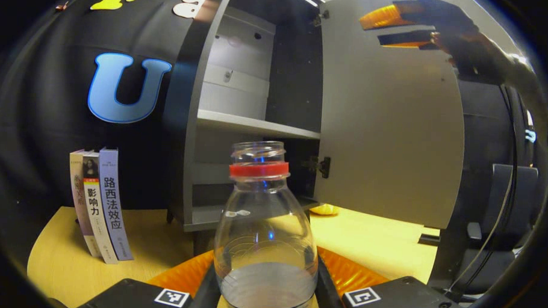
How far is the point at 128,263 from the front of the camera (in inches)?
10.35

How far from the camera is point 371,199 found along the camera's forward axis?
0.398 meters

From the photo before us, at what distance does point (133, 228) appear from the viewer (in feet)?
1.377

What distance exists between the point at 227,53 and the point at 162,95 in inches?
11.84

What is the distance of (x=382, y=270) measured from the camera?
343 millimetres

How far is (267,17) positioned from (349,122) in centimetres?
67.4

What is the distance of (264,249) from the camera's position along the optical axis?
0.268ft

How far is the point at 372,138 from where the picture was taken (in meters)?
0.407

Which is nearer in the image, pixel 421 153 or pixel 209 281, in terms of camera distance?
pixel 209 281

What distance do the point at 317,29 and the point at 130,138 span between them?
0.787 meters

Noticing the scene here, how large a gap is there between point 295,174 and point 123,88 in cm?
69.5

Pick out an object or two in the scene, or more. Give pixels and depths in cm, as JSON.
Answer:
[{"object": "desk", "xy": [382, 240], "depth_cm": 51.0}, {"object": "cabinet", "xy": [243, 120], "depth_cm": 33.7}, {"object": "bottle", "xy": [266, 240], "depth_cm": 8.3}]

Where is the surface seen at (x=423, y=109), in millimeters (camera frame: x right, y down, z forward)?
(317, -109, 307)

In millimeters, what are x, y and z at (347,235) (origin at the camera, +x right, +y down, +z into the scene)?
(250, 309, 562)

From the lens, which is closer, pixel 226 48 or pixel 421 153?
pixel 421 153

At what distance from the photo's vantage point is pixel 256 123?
0.357m

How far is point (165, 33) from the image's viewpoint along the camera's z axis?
56.6cm

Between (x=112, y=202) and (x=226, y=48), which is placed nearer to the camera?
(x=112, y=202)
